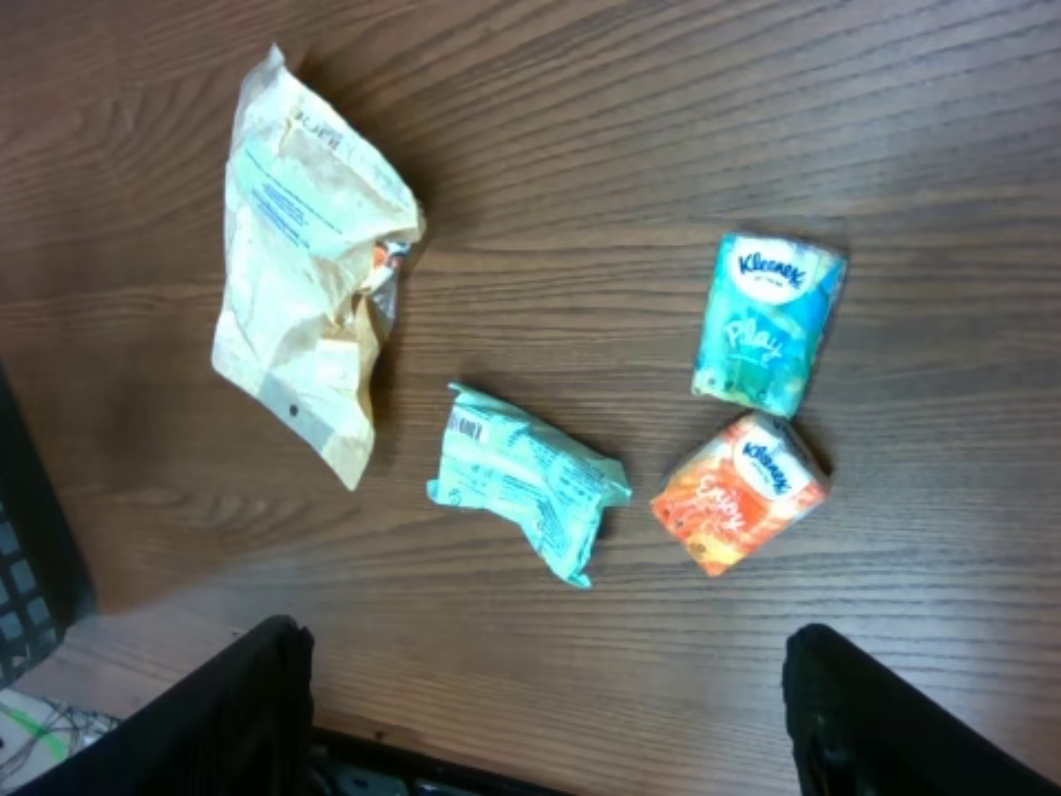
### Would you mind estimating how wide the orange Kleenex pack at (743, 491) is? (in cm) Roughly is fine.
6 cm

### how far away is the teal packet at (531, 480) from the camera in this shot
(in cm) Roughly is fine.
39 cm

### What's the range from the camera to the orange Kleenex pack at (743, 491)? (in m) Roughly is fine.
0.34 m

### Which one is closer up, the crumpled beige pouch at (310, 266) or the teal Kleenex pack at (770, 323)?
the teal Kleenex pack

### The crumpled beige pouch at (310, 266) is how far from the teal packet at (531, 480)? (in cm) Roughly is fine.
16 cm

